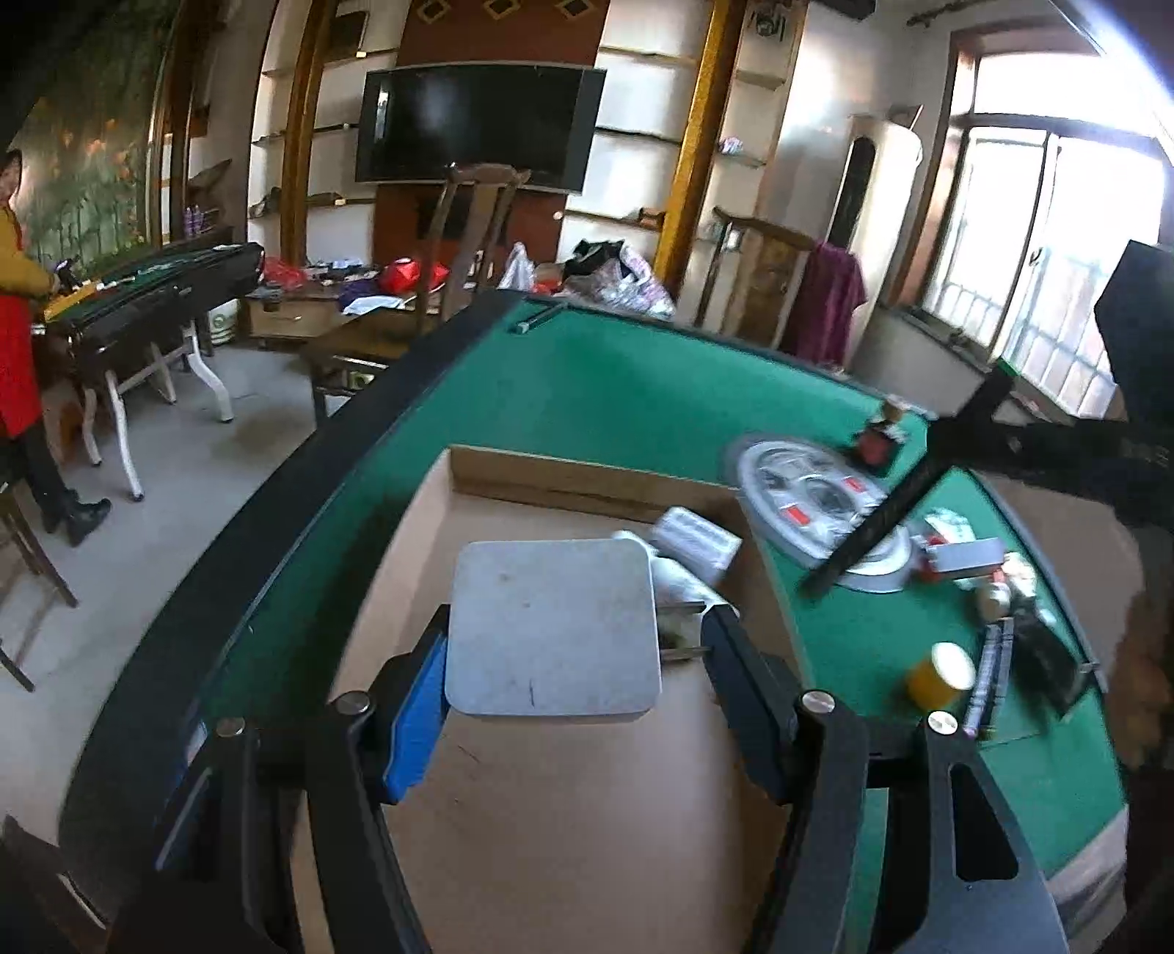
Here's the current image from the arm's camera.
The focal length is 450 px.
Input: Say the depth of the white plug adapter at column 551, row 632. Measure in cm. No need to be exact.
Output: 10 cm
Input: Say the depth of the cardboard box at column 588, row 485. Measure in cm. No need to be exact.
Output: 30 cm
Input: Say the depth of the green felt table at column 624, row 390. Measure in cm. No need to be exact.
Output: 48 cm
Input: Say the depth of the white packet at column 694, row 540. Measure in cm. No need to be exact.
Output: 25 cm
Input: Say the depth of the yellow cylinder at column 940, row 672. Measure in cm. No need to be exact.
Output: 20 cm
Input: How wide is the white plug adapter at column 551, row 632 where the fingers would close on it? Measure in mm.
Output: 49 mm
